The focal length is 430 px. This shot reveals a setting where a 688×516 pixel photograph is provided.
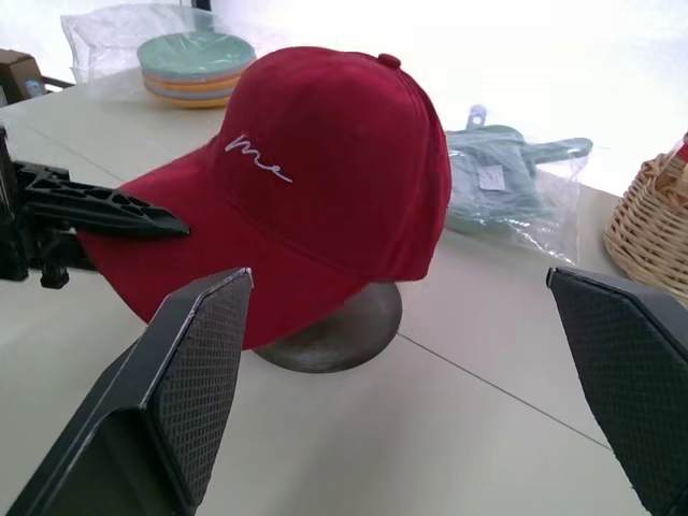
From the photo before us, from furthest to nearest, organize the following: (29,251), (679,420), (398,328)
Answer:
(398,328) → (29,251) → (679,420)

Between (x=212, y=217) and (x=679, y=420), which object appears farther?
(x=212, y=217)

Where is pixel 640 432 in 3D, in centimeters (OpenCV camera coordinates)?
(5.1, 3.0, 7.0)

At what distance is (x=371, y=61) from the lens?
0.26m

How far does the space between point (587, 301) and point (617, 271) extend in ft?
1.43

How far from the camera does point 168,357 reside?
0.06 metres

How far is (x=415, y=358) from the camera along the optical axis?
0.37m

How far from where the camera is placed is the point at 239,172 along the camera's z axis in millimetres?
248

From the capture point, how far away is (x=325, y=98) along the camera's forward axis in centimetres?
23.7

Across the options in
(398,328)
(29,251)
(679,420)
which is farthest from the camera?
(398,328)

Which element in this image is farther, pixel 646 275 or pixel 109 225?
pixel 646 275

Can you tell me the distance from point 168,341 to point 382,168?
192 millimetres

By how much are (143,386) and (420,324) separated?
1.162ft

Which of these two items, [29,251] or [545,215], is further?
[545,215]

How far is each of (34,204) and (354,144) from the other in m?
0.16

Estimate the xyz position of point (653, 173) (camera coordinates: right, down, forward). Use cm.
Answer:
(31.6, -8.4, 42.0)

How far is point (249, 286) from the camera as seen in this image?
0.10 m

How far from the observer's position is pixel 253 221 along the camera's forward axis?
249 mm

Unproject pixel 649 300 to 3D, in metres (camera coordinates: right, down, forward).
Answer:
(0.054, 0.008, 0.073)

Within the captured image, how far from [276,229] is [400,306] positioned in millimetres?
189

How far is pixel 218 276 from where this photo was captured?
92 mm

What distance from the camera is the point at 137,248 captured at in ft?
0.74

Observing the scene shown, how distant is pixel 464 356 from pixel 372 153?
0.710 feet
